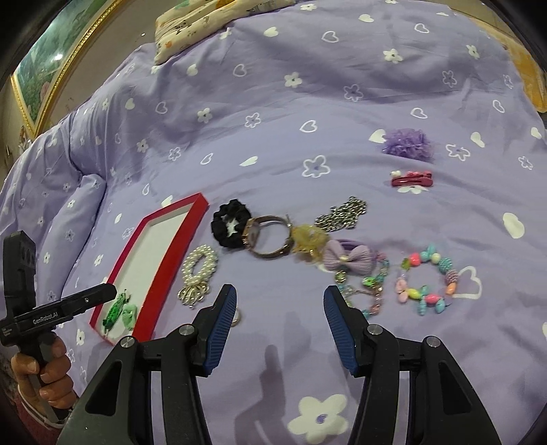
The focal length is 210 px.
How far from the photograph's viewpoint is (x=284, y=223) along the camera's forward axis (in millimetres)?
263

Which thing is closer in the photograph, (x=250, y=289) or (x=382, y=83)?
(x=250, y=289)

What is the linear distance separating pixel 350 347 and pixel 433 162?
288mm

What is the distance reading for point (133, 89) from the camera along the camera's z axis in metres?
0.411

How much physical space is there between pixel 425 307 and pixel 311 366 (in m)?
0.104

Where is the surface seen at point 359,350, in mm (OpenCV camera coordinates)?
(31, 44, 68)

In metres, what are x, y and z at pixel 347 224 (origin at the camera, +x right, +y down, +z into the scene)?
(0.077, -0.012, 0.227)

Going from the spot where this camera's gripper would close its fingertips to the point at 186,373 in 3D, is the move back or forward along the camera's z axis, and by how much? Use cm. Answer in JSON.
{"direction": "back", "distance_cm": 7.7}

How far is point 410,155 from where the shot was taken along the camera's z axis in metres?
0.237

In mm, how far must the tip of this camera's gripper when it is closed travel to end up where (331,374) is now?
79

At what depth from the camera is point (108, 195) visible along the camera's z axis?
0.641 meters

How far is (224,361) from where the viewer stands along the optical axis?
0.166 metres

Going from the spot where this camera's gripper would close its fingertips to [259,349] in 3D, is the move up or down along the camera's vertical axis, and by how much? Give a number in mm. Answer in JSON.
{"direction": "down", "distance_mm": 65}

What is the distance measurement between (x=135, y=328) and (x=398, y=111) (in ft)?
1.885

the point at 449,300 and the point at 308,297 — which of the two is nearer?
the point at 449,300

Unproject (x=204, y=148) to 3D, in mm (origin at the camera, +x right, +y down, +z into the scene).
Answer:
(-188, -223, 489)

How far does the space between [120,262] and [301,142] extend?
1.482 ft

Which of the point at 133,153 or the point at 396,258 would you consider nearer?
the point at 396,258

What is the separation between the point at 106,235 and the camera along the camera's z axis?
1.669 feet

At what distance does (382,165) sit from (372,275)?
16.7 centimetres

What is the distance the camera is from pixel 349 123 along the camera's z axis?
1.150ft

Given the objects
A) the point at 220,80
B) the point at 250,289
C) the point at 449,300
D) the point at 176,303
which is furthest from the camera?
the point at 220,80

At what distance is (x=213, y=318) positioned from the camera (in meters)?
0.084

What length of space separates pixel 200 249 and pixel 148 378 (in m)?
0.233

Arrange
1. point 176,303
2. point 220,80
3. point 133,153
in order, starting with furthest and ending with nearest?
point 133,153
point 220,80
point 176,303

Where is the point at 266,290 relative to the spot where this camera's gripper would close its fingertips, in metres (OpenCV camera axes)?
(-0.013, 0.020, 0.083)

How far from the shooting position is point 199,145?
0.500m
